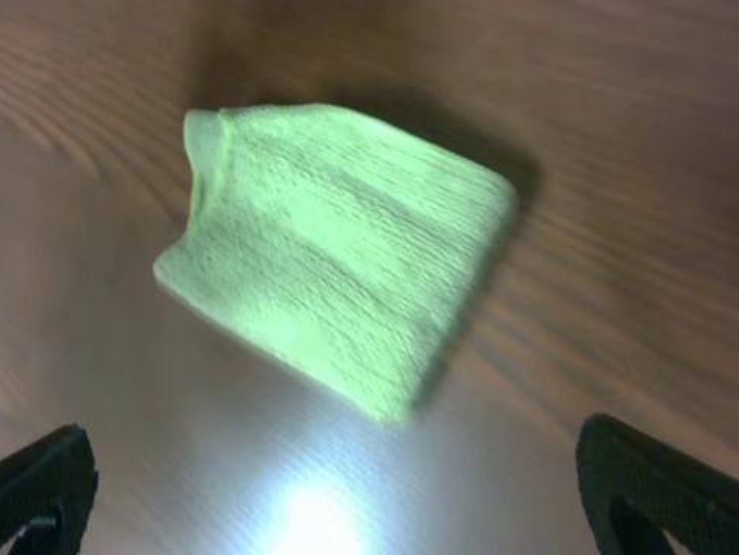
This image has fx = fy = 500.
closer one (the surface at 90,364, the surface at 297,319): the surface at 297,319
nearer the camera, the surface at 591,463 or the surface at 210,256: the surface at 591,463
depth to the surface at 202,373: 30 cm
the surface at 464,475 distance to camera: 24 cm
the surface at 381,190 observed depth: 23 cm
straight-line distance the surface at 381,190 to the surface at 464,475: 14 cm
